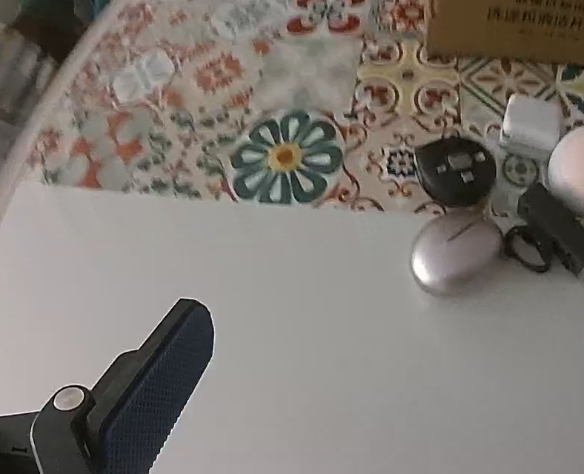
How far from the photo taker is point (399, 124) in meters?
0.347

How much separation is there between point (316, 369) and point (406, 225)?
115mm

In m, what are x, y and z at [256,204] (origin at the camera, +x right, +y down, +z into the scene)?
(-0.027, -0.024, 0.338)

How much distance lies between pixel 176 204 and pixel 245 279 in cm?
9.0

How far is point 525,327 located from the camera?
0.255 metres

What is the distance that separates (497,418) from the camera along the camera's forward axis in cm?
23.4

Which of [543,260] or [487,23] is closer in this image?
[543,260]

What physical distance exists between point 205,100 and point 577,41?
34.6 centimetres

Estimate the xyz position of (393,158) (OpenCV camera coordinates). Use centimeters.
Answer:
(7.6, -5.9, 33.2)

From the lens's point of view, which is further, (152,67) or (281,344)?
(152,67)

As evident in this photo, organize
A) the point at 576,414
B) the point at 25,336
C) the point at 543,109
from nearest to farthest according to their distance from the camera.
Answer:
1. the point at 576,414
2. the point at 543,109
3. the point at 25,336

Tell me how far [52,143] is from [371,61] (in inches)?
13.12

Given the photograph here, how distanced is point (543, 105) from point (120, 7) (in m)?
0.534

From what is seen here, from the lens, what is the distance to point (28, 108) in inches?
20.85

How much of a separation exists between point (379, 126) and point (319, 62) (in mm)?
100

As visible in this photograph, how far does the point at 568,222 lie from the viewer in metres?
0.250

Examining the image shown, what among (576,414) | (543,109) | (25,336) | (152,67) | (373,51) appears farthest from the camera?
(152,67)

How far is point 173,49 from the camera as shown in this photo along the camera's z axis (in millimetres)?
455

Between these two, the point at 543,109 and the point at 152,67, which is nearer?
the point at 543,109

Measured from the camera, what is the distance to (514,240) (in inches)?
11.06

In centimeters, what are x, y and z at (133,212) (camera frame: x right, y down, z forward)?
(-13.0, -1.7, 35.7)

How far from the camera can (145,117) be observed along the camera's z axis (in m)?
0.409

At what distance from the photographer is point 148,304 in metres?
0.317
